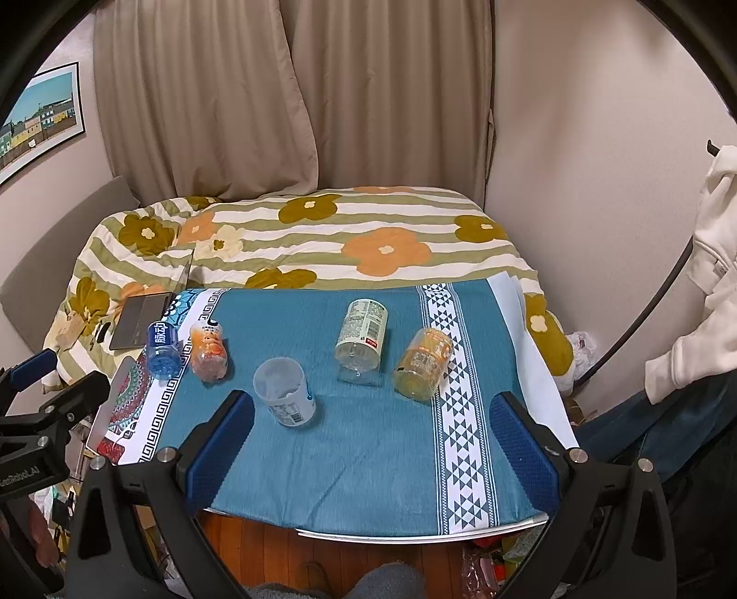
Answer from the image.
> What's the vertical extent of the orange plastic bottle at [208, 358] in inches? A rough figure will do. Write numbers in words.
two inches
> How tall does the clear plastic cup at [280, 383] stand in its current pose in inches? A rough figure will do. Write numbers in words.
three inches
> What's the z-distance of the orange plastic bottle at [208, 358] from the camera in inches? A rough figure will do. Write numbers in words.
fourteen inches
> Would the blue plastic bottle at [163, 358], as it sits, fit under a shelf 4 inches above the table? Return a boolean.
true
